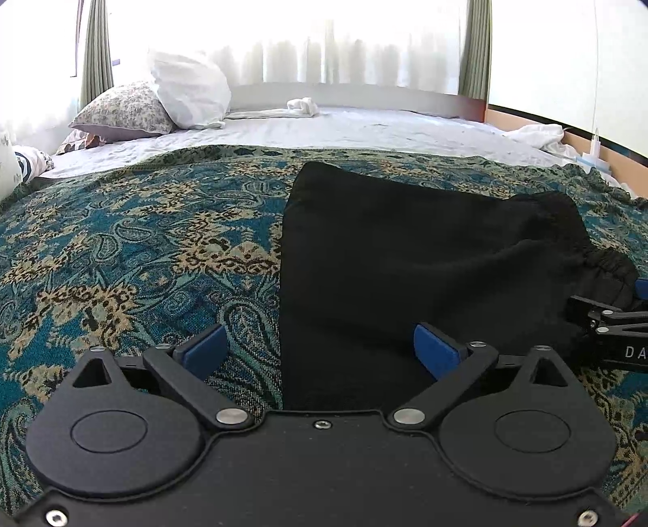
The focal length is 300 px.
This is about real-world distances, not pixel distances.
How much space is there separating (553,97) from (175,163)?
1426mm

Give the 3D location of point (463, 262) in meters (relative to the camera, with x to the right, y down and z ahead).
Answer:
(0.105, 0.005, 0.209)

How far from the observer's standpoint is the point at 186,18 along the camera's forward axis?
3.738ft

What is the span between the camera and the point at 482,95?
4.601ft

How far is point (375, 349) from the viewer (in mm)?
145

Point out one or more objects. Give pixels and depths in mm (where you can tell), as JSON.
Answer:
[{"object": "white sheet", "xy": [344, 130]}, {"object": "floral pillow", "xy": [122, 110], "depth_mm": 798}, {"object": "white pillow", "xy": [190, 89], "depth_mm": 837}]

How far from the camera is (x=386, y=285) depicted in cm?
19.1

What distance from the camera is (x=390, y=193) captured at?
277 mm

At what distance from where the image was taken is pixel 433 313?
0.17 meters

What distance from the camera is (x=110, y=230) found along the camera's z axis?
0.26 m

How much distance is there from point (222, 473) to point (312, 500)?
0.056ft

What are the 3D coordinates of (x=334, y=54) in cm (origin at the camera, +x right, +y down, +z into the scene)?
(7.0, -106.3, 134.8)

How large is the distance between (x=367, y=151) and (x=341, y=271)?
42.2 cm

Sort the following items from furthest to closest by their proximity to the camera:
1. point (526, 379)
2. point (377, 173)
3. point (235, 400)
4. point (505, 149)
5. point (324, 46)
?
point (324, 46) > point (505, 149) > point (377, 173) > point (235, 400) > point (526, 379)

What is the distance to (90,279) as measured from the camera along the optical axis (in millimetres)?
191

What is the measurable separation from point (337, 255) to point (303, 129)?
69.9 cm

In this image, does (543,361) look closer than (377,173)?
Yes

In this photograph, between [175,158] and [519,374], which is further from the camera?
[175,158]
